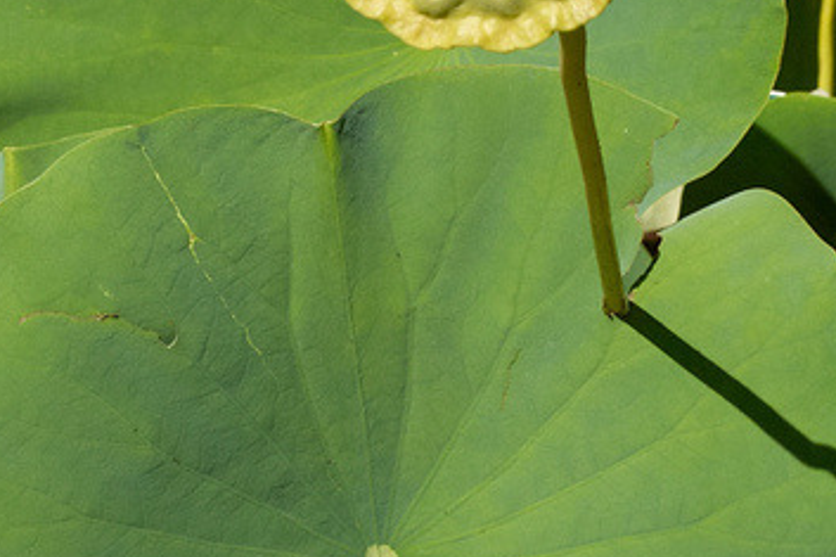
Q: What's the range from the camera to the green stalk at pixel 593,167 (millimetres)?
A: That's 539 mm.
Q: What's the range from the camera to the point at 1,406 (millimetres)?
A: That's 649 mm.
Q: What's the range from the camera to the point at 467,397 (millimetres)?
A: That's 661 mm.
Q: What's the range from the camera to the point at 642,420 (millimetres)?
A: That's 647 mm.
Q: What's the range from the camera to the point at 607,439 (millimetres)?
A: That's 648 mm.
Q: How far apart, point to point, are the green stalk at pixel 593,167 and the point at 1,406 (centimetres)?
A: 23.4 cm
